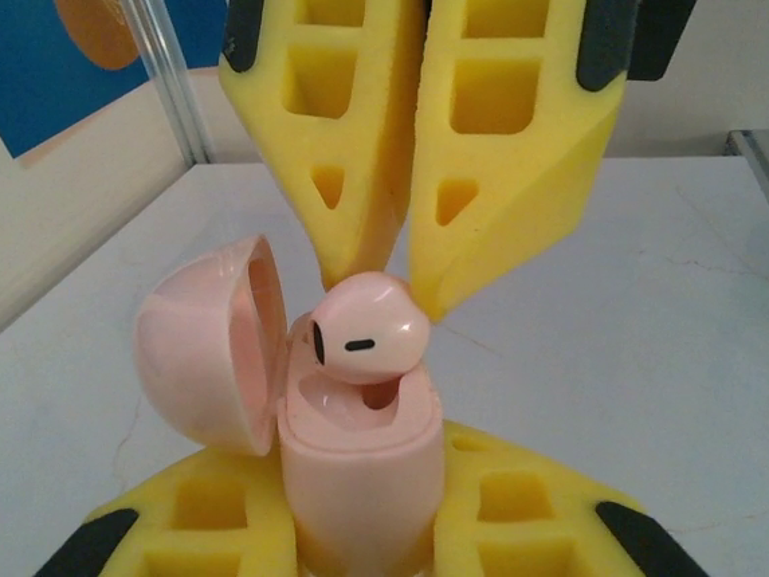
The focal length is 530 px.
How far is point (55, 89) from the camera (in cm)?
62.2
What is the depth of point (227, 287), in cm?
6.4
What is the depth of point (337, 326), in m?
0.07
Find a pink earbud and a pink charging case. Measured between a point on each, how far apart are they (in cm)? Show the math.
Pink earbud: pixel (361, 332), depth ≈ 6.5 cm
Pink charging case: pixel (359, 470), depth ≈ 5.5 cm
Offset in the image plane ≈ 1.3 cm
Depth offset = 6.5 − 5.5 = 1.0 cm
Straight-line distance = √(offset in the image plane² + depth offset²) = √(1.3² + 1.0²) = 1.6 cm
